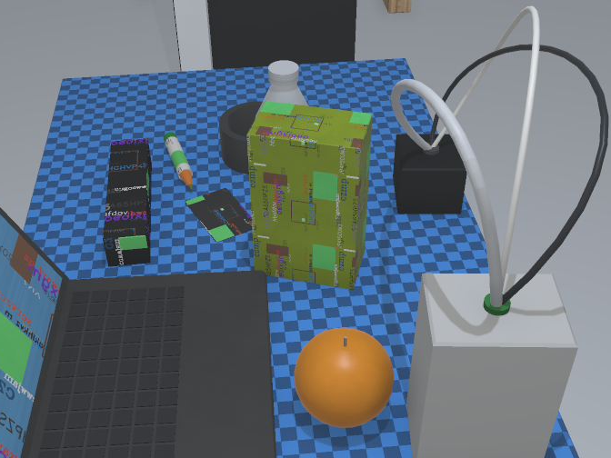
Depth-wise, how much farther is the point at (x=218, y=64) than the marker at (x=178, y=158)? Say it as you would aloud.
One hundred forty-two centimetres
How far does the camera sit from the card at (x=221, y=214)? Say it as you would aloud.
Ninety-two centimetres
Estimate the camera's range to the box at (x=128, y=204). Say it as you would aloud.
Eighty-seven centimetres
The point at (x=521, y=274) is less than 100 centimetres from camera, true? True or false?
True
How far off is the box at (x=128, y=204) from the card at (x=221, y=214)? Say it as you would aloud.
Eleven centimetres
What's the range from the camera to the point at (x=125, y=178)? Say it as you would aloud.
Ninety-one centimetres
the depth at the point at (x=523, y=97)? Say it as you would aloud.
Two hundred forty-seven centimetres
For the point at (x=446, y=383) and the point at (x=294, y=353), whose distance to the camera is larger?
The point at (x=294, y=353)
